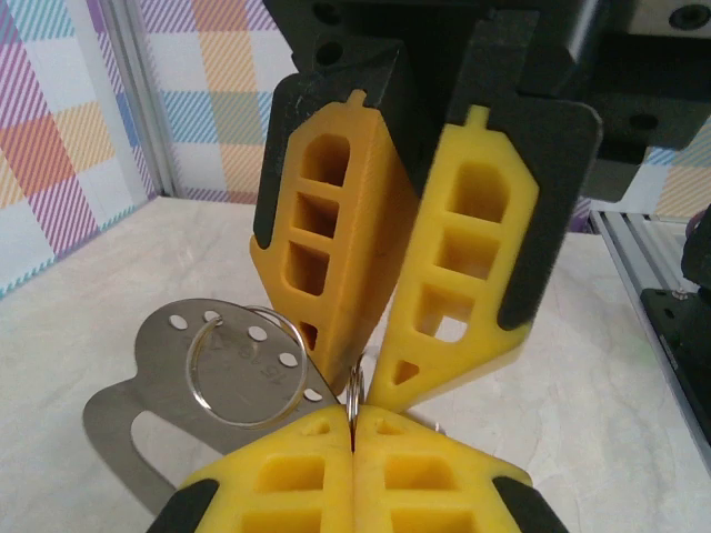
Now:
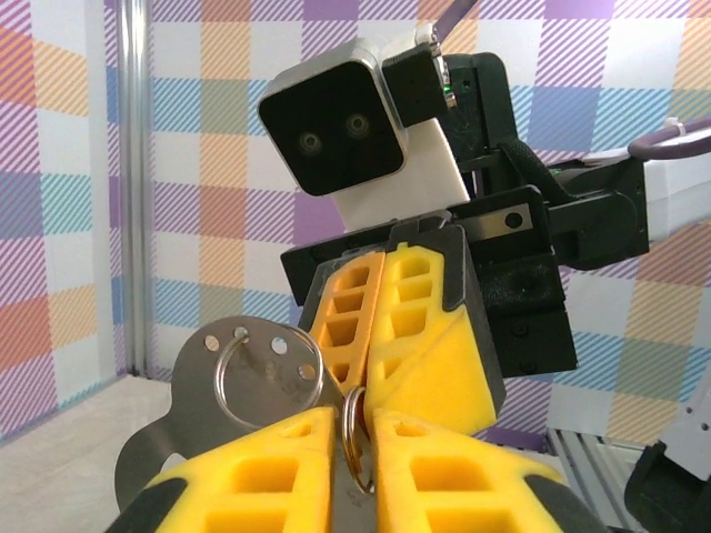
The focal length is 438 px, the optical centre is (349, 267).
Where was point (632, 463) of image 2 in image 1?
[680, 236]
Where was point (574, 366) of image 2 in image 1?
moved
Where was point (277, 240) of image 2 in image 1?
hidden
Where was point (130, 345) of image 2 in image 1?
[154, 168]
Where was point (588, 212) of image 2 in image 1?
moved
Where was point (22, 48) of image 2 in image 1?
out of view
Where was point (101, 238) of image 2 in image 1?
[90, 47]
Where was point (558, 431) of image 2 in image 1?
[602, 213]
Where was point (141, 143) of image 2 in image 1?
out of view
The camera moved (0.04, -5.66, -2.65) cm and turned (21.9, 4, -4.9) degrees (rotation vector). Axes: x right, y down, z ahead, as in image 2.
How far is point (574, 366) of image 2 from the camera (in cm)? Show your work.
Same point in image 1: it moved, so can't triangulate
Depth ≈ 15.4 cm
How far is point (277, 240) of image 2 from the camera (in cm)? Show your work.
Same point in image 1: hidden, so can't triangulate
Depth ≈ 75.0 cm
